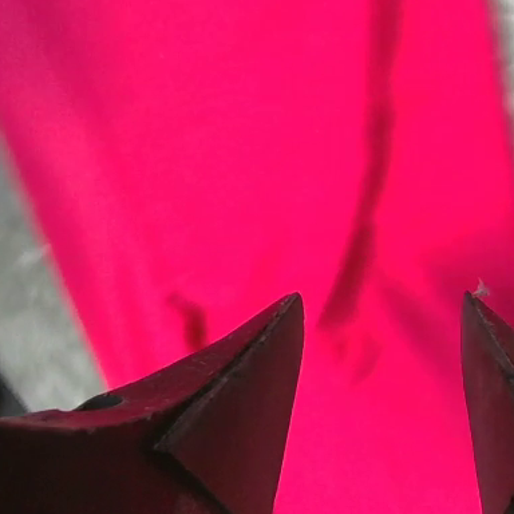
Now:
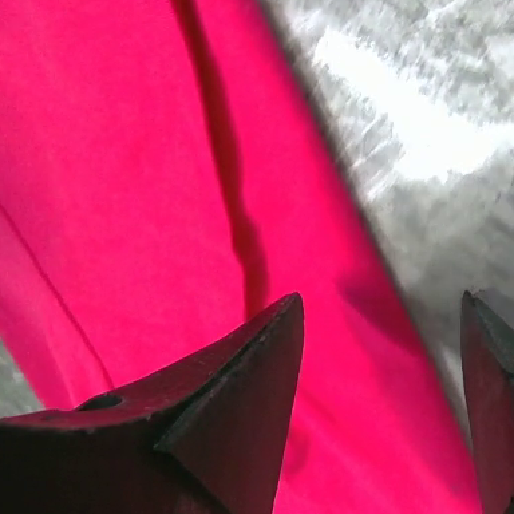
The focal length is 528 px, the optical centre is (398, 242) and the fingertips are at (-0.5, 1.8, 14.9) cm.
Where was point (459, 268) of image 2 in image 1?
out of view
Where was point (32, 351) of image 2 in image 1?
[61, 227]
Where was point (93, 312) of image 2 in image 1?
[159, 191]
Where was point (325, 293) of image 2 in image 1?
[443, 199]
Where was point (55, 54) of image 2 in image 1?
out of view
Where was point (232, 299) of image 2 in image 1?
[345, 186]
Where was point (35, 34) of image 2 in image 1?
out of view
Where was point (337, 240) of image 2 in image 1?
[480, 142]
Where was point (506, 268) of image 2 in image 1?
out of view
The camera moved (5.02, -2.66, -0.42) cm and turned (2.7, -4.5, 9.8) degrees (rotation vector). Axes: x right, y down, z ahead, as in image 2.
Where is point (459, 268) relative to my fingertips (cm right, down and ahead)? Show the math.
Match in image 1: out of view, so can't triangulate
Depth ≈ 14.7 cm
Right of the camera = (x − centre x) × depth ÷ focal length = (459 − 398) × 14.7 ÷ 528 = 1.7 cm
Down from the camera = (y − centre y) × depth ÷ focal length = (268 − 242) × 14.7 ÷ 528 = 0.7 cm
From the fingertips = (right, down, depth) − fingertips = (1.7, 0.7, 14.7) − (-0.5, 1.8, 14.9) = (2.2, -1.1, -0.2) cm
If I closed now, would that point be between the fingertips? maybe
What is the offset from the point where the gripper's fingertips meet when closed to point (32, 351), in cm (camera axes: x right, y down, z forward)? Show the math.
Match in image 1: (61, 227)
Lens distortion: small
Without the rotation = (61, 227) rotated by (-2.7, 4.5, -9.8) degrees = (120, 304)
Disparity in x = 120 − 32 = 88 px
Pixels from centre = 120 − 398 = -278 px
Depth = (focal length × move right − pixels from centre × move ahead) ÷ disparity = (528 × 5.02 − (-278) × (-0.42)) ÷ 88 = (2650.56 − 116.76) ÷ 88 = 2533.8 ÷ 88 = 28.8 cm
Right of the camera ≈ -20.2 cm
Down from the camera ≈ 6.0 cm
From the fingertips = (right, down, depth) − fingertips = (-20.2, 6.0, 28.8) − (-0.5, 1.8, 14.9) = (-19.7, 4.2, 13.9) cm
If I closed now, would that point be between the fingertips? no
